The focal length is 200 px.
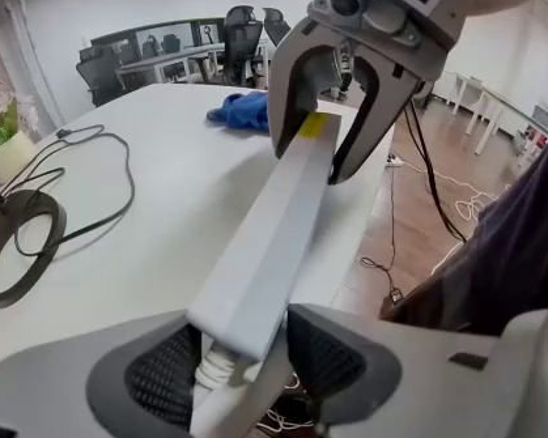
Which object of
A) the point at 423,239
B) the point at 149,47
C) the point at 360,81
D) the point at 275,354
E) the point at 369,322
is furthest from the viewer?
the point at 149,47

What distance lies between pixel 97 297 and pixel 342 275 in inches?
7.08

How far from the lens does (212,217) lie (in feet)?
0.538

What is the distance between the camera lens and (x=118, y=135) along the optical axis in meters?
0.280

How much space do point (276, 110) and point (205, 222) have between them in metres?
0.109

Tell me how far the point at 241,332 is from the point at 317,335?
0.095ft

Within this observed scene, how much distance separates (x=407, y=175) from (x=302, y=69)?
1.815m

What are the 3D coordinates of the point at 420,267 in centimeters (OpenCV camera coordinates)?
(83.3, 27.6, 100.4)

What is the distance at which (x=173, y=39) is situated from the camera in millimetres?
2642

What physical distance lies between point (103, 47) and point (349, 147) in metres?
3.305

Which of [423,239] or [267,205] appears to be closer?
[267,205]

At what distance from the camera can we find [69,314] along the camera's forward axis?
94 mm

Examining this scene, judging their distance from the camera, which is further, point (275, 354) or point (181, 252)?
point (181, 252)

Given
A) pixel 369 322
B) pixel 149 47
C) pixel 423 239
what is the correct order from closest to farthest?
pixel 369 322, pixel 423 239, pixel 149 47

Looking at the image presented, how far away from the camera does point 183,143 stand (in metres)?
0.248

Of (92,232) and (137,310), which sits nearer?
(137,310)

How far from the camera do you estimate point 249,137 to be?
0.256m

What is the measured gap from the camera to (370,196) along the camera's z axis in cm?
18.6

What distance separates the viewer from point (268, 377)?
0.093 m

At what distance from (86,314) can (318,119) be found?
0.239 meters

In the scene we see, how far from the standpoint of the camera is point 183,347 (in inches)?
2.64

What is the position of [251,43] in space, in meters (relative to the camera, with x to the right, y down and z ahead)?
(-0.148, -1.613, 1.434)

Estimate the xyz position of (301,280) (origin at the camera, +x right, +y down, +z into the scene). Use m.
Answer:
(0.019, 0.041, 0.131)
